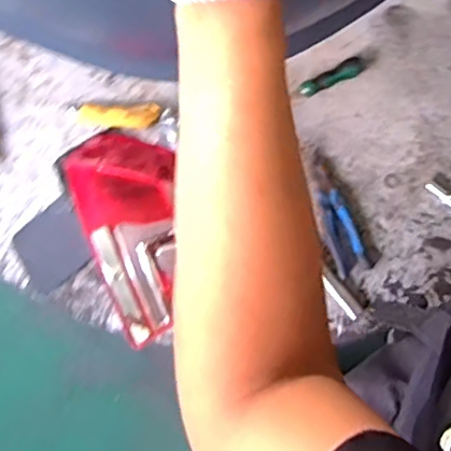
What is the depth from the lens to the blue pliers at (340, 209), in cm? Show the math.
Edge pixels: (314, 151), (362, 267)
True span across the line of sight: about 20.0 cm
Span in pixels = sqrt((362 - 314)^2 + (267 - 151)^2) = 126 px
Focal length: about 620 px
Depth = focal length * true span / span in pixels = 620 * 20.0 / 126 = 98.4 cm
